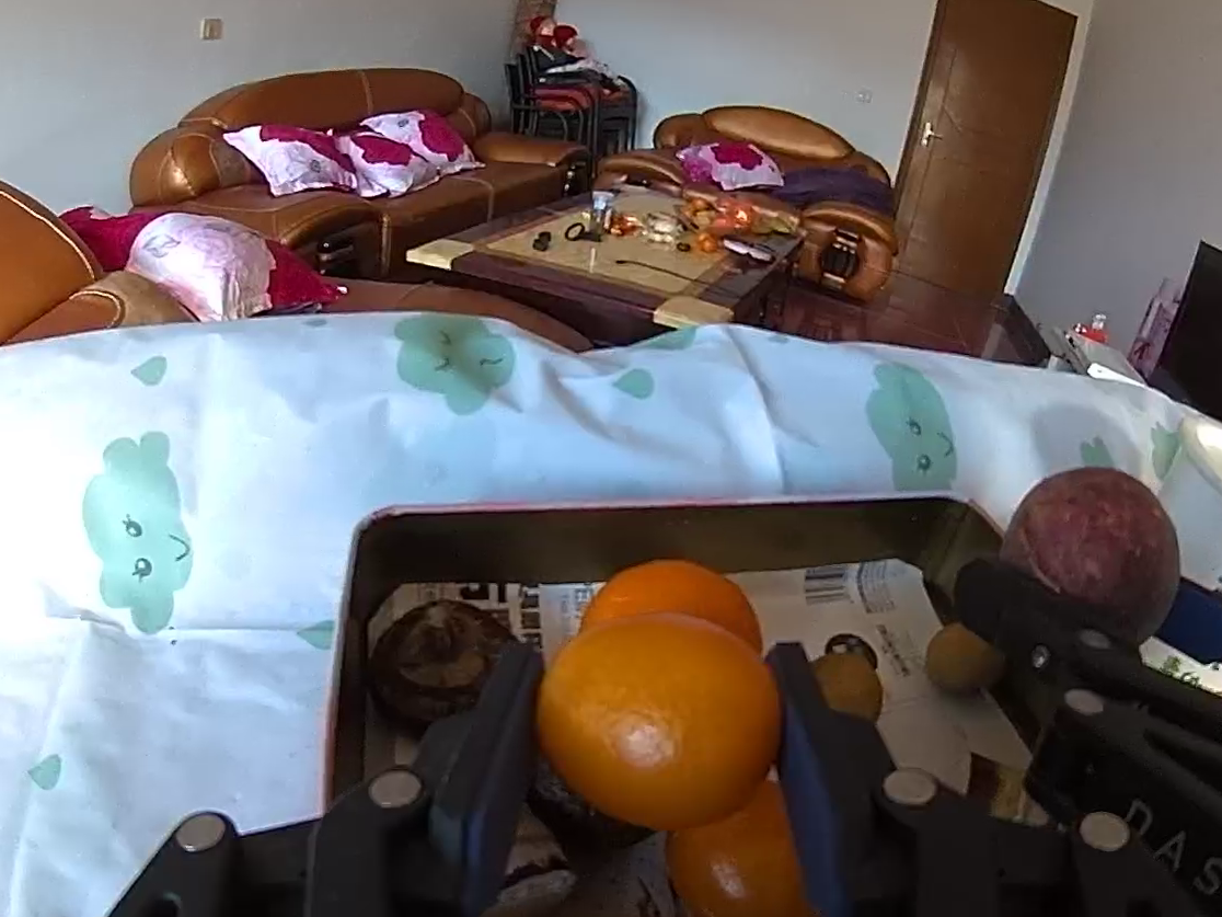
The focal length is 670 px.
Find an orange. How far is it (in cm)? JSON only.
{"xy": [656, 710], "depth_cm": 9.4}
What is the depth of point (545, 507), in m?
0.178
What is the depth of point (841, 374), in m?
0.255
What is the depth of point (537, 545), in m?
0.187
